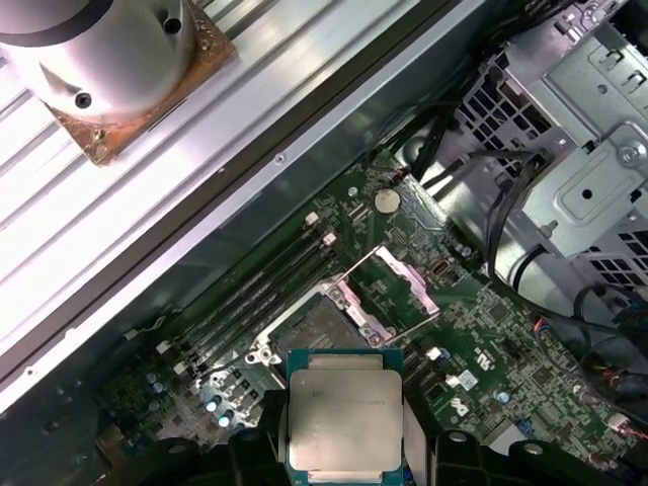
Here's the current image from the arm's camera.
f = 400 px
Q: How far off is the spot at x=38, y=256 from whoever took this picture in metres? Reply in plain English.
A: Its depth is about 0.340 m.
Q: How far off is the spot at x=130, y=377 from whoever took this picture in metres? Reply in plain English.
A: Its depth is about 0.312 m.
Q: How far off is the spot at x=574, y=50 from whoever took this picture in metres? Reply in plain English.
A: Its depth is about 0.243 m.
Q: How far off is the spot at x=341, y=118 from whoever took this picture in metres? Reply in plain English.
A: Its depth is about 0.173 m.
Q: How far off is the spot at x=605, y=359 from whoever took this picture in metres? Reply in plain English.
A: Its depth is about 0.306 m.
